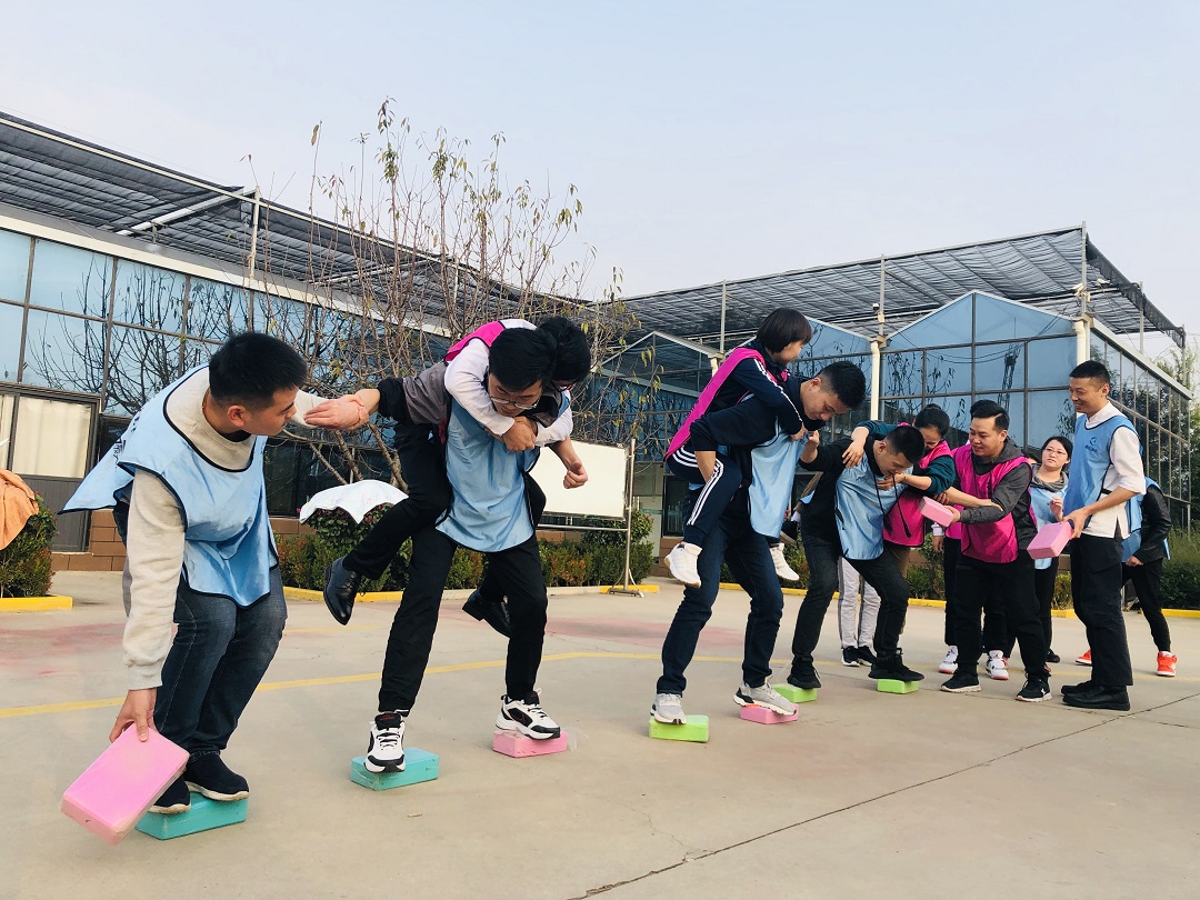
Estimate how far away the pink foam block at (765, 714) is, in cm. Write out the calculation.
Opposite edges: (740, 709), (796, 720)
Physical size across the line of sight ≈ 25.2 cm
Size in pixels = √((796 - 740)² + (720 - 709)²) = 57 px
Focal length ≈ 970 px
Distance from the camera = focal length × physical size / size in pixels = 970 × 25.2 / 57 = 428.8 cm
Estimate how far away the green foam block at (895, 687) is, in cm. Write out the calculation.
Opposite edges: (876, 684), (919, 688)
Physical size across the line of sight ≈ 23.0 cm
Size in pixels = √((919 - 876)² + (688 - 684)²) = 43 px
Distance from the camera = focal length × physical size / size in pixels = 970 × 23.0 / 43 = 518.8 cm
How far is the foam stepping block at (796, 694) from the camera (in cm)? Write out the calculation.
Opposite edges: (775, 688), (817, 696)
Physical size across the line of sight ≈ 20.9 cm
Size in pixels = √((817 - 775)² + (696 - 688)²) = 43 px
Distance from the camera = focal length × physical size / size in pixels = 970 × 20.9 / 43 = 471.5 cm
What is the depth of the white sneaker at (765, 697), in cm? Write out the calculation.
Opposite edges: (734, 694), (797, 708)
Physical size across the line of sight ≈ 26.7 cm
Size in pixels = √((797 - 734)² + (708 - 694)²) = 65 px
Distance from the camera = focal length × physical size / size in pixels = 970 × 26.7 / 65 = 398.4 cm
